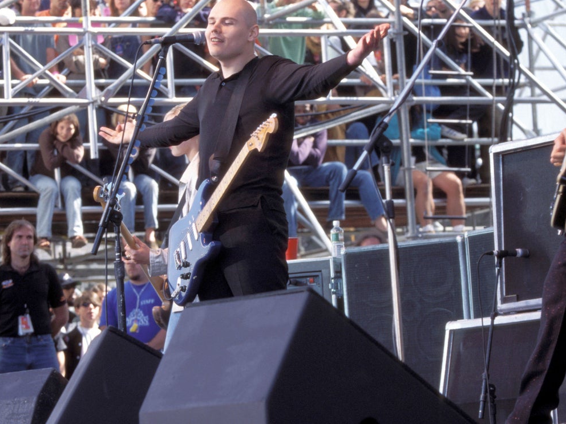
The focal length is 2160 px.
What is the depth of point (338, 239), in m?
12.094
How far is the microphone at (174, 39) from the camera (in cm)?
931.2
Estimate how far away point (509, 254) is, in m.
9.133
